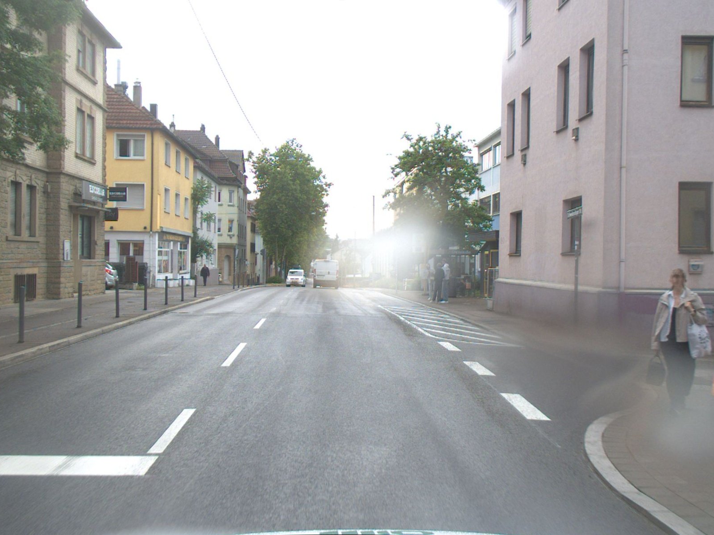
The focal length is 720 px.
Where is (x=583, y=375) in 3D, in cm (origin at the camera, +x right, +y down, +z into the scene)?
(349, 159, 1123)

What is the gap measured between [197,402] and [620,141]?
1230 centimetres

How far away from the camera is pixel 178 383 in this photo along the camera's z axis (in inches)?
352

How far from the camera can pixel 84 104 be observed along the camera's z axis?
28.7m

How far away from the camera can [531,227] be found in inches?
867

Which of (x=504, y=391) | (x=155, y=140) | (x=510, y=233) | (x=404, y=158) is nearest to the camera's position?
(x=504, y=391)

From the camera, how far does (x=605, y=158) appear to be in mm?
16412

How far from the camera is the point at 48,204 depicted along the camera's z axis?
86.0 feet

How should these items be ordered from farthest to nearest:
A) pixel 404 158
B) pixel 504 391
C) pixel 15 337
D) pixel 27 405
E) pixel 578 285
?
pixel 404 158 → pixel 578 285 → pixel 15 337 → pixel 504 391 → pixel 27 405

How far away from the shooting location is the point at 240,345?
42.3 feet

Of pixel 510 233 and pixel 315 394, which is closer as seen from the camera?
pixel 315 394

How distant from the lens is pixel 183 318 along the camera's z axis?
63.8 feet

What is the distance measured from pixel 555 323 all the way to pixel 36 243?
58.1 feet

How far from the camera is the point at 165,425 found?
257 inches

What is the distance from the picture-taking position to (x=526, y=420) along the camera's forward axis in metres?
7.56

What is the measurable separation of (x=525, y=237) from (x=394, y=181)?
24175 mm

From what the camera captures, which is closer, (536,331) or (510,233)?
(536,331)

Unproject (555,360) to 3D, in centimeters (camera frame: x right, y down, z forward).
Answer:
(363, 161, 1326)

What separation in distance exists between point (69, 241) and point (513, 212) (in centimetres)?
1648

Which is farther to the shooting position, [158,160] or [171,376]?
[158,160]

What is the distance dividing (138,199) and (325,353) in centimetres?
3328

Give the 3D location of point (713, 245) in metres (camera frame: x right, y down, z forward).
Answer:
(8.13, -0.49, 16.63)

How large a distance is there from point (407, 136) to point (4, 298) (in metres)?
28.7
